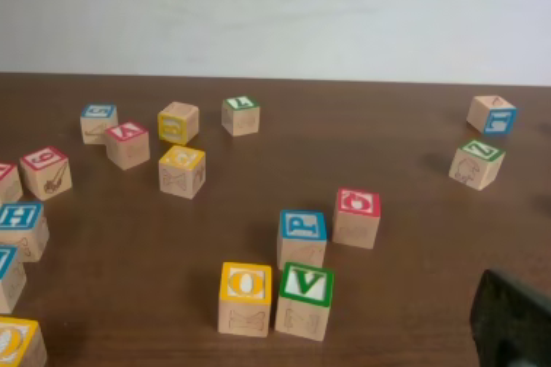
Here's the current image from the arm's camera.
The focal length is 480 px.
1. Would the gripper still be short of the block located at x=244, y=321 after advancing 30 cm in the direction it points? Yes or no?
no
2. Is the tool tip left of the block located at x=244, y=321? Yes or no?
yes
